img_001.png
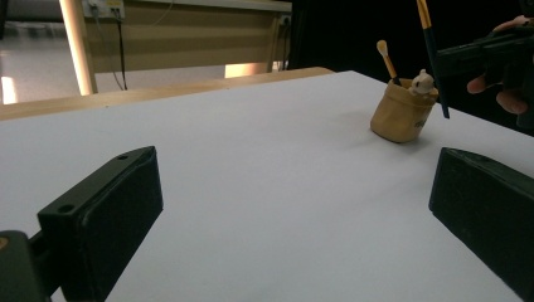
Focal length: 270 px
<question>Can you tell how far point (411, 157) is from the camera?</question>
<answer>roughly 374 millimetres</answer>
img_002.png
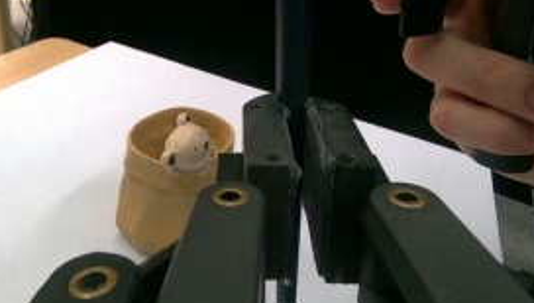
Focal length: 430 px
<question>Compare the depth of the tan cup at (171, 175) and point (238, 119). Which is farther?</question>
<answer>point (238, 119)</answer>
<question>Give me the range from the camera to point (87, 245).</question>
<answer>roughly 293 millimetres</answer>
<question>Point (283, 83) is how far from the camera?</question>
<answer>roughly 87 millimetres</answer>
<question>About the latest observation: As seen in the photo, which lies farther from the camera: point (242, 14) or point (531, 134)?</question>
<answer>point (242, 14)</answer>
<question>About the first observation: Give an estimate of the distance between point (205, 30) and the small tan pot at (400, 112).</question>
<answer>roughly 1497 millimetres</answer>
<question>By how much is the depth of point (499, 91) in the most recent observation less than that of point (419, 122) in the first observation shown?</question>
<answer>237 millimetres</answer>
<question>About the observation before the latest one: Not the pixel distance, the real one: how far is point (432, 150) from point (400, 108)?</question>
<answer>roughly 84 millimetres</answer>
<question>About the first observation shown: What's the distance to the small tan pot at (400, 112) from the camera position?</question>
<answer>roughly 385 millimetres</answer>
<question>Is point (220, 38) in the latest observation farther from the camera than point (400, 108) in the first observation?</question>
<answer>yes</answer>
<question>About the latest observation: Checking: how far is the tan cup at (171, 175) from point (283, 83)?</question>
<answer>roughly 183 millimetres</answer>
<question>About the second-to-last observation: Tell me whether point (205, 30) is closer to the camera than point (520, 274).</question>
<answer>no</answer>
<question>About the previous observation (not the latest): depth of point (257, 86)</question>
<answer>roughly 527 millimetres</answer>
